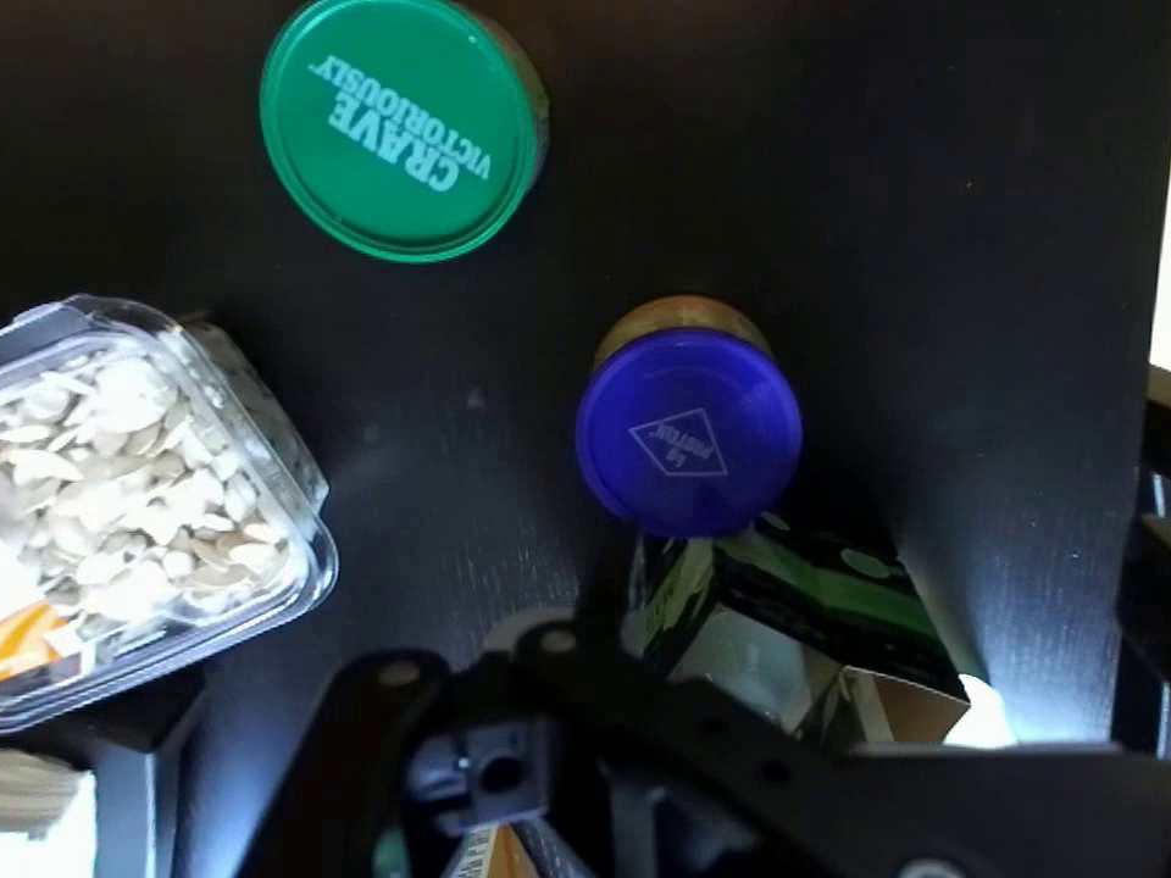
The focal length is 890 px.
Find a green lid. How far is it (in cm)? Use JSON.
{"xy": [405, 111], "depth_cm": 29.5}
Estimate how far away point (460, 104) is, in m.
0.295
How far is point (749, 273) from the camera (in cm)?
38.9
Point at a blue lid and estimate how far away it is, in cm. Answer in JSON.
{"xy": [688, 416], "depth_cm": 34.3}
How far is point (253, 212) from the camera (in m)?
0.368
